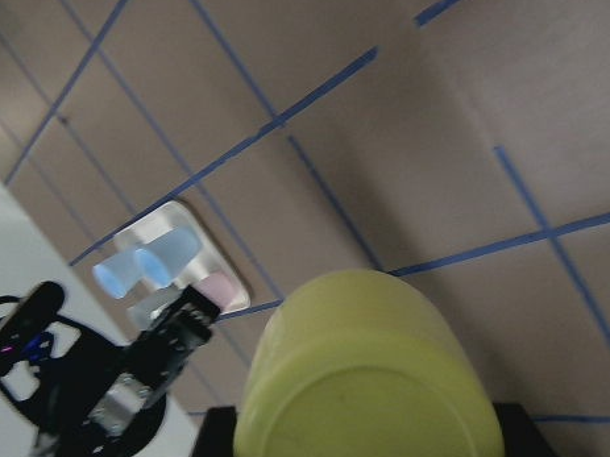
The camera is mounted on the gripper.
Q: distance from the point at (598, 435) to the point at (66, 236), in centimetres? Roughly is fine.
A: 114 cm.
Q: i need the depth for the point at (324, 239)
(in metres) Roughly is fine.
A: 0.82 m.
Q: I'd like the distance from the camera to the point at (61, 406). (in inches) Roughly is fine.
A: 14 in.
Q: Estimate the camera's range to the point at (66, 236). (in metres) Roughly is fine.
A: 1.40 m.
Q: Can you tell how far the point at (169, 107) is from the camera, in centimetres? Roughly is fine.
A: 86 cm.
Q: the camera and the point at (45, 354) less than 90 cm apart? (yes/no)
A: Yes.
